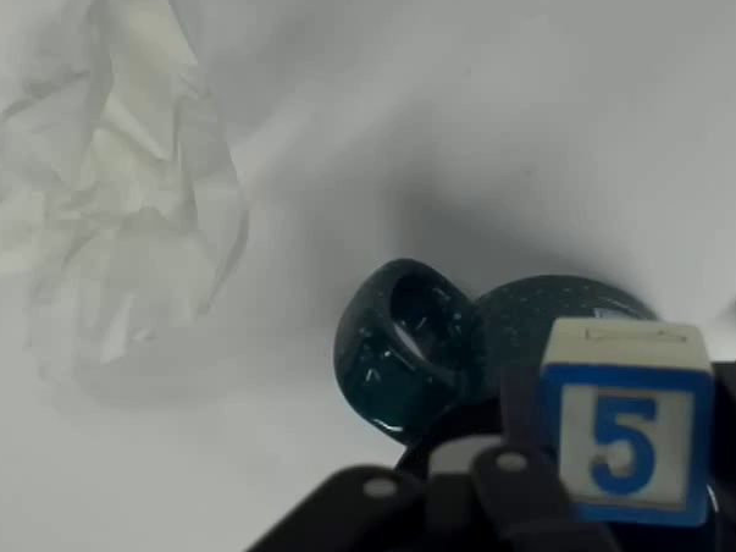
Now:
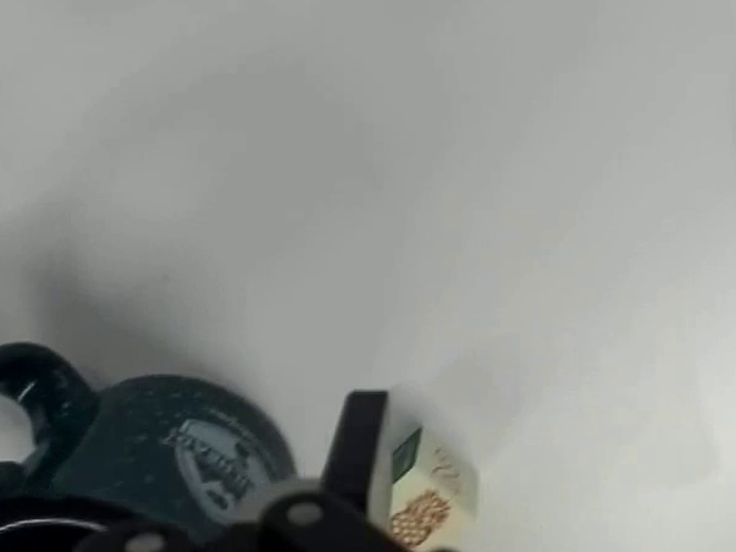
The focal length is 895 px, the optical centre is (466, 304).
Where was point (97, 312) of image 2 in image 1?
[458, 219]
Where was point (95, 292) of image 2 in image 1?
[456, 198]
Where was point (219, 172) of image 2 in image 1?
[582, 41]
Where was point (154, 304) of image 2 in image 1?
[518, 201]
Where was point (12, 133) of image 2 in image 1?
[362, 39]
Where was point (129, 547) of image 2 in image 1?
on the gripper
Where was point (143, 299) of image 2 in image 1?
[506, 198]
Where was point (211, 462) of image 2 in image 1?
hidden
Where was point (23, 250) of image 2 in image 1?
[379, 166]
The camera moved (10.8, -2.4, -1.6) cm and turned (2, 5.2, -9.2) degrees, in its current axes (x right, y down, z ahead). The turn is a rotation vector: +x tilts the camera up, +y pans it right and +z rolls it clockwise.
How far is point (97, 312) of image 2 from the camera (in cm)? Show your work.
Match in image 1: (458, 219)
Lens distortion: small
Without the rotation = (458, 219) rotated by (-2, -5.2, 9.2) degrees = (388, 243)
Disparity in x = 388 - 97 = 291 px
Pixels from centre = 388 - 466 = -78 px
Depth = (focal length × move right - pixels from centre × move ahead) / disparity = (895 × 10.8 - (-78) × (-1.6)) / 291 = (9666 - 124.8) / 291 = 9541.2 / 291 = 32.8 cm
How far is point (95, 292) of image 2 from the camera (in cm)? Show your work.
Match in image 1: (456, 198)
Lens distortion: small
Without the rotation = (456, 198) rotated by (-2, -5.2, 9.2) degrees = (390, 222)
Disparity in x = 390 - 95 = 295 px
Pixels from centre = 390 - 466 = -76 px
Depth = (focal length × move right - pixels from centre × move ahead) / disparity = (895 × 10.8 - (-76) × (-1.6)) / 295 = (9666 - 121.6) / 295 = 9544.4 / 295 = 32.4 cm
